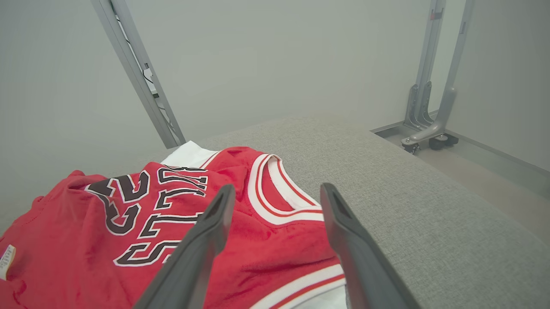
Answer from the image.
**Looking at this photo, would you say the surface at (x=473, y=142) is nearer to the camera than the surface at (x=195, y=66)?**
No.

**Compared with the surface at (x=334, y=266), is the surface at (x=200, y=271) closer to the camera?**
Yes.

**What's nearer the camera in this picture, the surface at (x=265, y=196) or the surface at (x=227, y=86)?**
The surface at (x=265, y=196).

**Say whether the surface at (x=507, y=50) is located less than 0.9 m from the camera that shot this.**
Yes.

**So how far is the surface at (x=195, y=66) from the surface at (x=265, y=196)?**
0.535 m.

